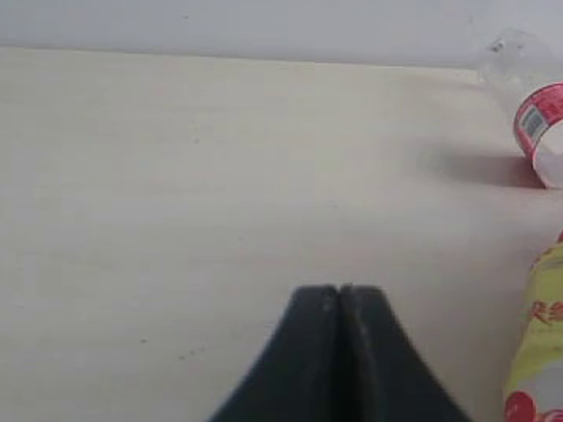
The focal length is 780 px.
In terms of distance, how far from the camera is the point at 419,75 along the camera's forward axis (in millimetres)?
676

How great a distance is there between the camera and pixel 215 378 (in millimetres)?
380

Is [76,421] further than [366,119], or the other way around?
[366,119]

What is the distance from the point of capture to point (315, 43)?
683mm

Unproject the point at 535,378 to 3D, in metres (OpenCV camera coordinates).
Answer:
(0.103, 0.068, 0.319)

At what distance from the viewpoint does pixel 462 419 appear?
8.2 cm

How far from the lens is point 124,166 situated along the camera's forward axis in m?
0.525

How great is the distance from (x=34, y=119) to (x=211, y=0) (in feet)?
0.598

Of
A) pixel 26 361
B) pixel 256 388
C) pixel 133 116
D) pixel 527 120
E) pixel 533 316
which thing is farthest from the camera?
pixel 133 116

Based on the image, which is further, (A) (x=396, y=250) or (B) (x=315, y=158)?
(B) (x=315, y=158)

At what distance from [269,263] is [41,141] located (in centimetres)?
19.9

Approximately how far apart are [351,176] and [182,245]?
0.135 meters

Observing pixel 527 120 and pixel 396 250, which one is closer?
pixel 396 250

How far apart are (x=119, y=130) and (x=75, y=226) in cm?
11.5

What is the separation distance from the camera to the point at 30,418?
0.357 m

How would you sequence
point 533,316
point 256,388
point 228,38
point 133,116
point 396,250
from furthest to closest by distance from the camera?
point 228,38 > point 133,116 > point 396,250 > point 533,316 > point 256,388

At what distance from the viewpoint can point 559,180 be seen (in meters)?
0.518

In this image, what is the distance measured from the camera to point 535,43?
0.694 metres

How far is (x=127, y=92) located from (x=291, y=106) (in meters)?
0.128

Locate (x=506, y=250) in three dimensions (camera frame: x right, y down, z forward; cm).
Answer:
(13.8, 2.4, 47.2)

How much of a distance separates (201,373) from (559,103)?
0.300 m

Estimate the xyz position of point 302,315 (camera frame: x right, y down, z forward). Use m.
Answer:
(0.003, 0.014, 0.105)

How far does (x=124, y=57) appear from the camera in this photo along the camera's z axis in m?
0.666
